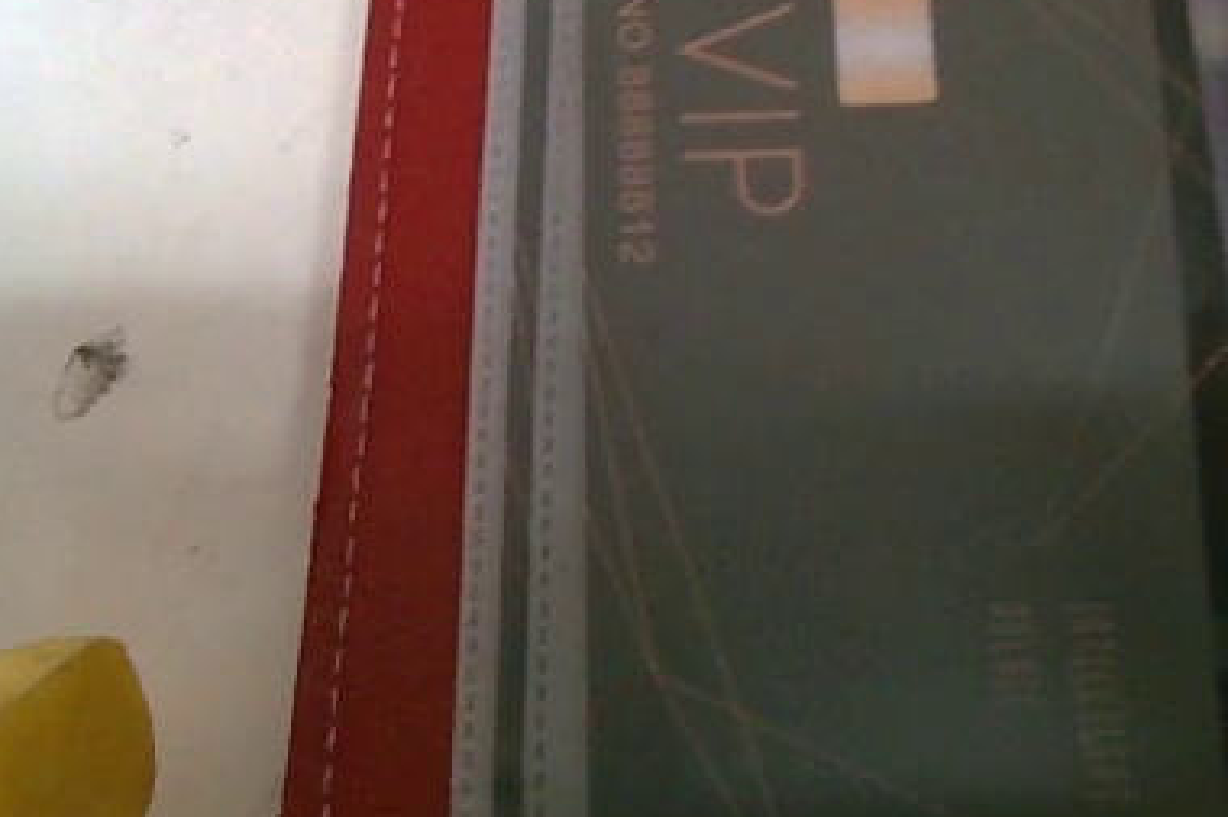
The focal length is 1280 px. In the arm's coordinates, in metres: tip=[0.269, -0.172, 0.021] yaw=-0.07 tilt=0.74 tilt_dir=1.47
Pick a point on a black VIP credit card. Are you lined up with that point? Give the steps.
Black VIP credit card: at (909, 460)
Spot straight below the gripper: (775, 708)
Error right in the picture ≈ 0.010 m
Error up in the picture ≈ 0.019 m
Picture right, in the arm's axes = (cos(yaw), sin(yaw)) = (cos(-0.07), sin(-0.07)) = (0.998, -0.070)
Picture up, in the arm's axes = (-sin(yaw), cos(yaw)) = (0.070, 0.998)
Move = error right × picture right + error up × picture up = 0.010 × (0.998, -0.070) + 0.019 × (0.070, 0.998) = (0.011, 0.018) m
Target = tip + move = (0.269, -0.172) + (0.011, 0.018) = (0.280, -0.154) m
Length of the move = √(0.011² + 0.018²) = 0.021 m
Lined up (within 0.02 m)? 0.021 ≥ 0.02, so no
